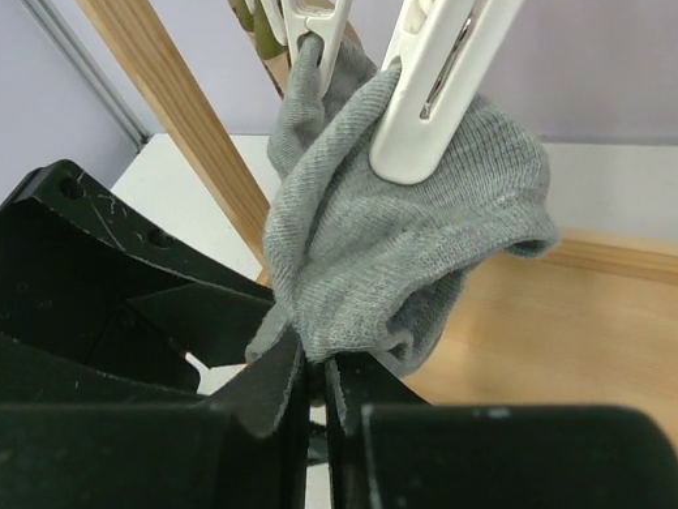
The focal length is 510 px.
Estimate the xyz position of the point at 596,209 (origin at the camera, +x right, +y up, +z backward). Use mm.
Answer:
(299, 53, -598)

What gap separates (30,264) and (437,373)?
440 millimetres

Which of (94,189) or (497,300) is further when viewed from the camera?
(497,300)

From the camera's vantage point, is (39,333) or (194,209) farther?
(194,209)

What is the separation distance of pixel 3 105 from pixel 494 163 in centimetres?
96.1

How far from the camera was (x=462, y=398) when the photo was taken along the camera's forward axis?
1.675 feet

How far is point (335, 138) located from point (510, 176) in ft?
0.124

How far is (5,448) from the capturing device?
3.3 cm

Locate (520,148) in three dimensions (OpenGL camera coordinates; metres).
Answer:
(0.038, 0.022, -0.107)

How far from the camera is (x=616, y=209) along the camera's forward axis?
0.590 m

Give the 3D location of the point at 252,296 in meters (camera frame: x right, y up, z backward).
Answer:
(-0.030, -0.014, -0.175)

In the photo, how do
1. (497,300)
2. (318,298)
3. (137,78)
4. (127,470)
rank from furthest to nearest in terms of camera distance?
(497,300)
(137,78)
(318,298)
(127,470)

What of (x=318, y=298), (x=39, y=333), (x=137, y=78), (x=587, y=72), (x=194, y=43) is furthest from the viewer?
(x=194, y=43)

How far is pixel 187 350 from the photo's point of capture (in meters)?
0.207

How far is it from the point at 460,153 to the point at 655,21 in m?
0.574

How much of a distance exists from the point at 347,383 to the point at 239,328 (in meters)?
0.110

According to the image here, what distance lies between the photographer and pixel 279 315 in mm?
125

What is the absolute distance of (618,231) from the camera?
572mm

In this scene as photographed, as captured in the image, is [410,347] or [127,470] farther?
[410,347]

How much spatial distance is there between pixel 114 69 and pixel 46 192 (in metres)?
0.901

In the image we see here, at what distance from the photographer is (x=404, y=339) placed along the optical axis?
4.32 inches

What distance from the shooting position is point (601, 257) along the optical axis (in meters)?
0.528

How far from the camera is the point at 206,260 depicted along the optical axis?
180 millimetres
